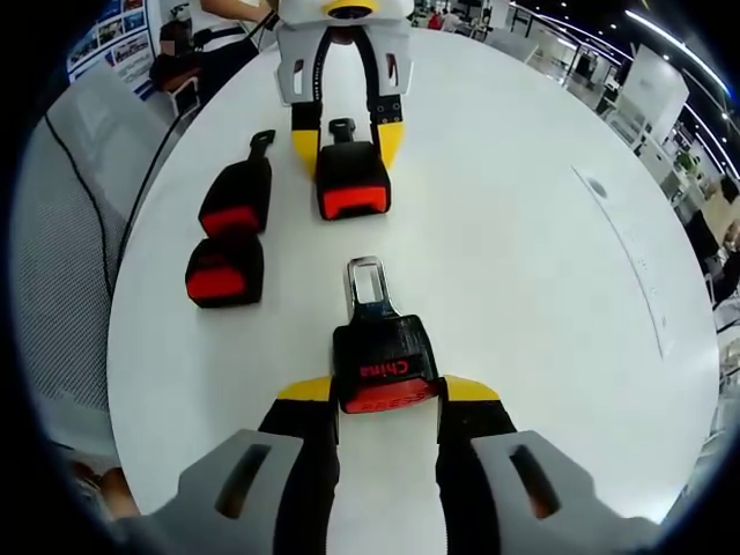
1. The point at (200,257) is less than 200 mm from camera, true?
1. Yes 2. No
1
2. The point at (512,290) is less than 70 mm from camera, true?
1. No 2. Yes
1
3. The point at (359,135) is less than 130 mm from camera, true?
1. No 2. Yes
1
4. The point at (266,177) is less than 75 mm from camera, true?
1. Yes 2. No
2
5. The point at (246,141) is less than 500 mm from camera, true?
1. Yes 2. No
1
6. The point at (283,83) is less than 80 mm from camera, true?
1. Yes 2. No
2
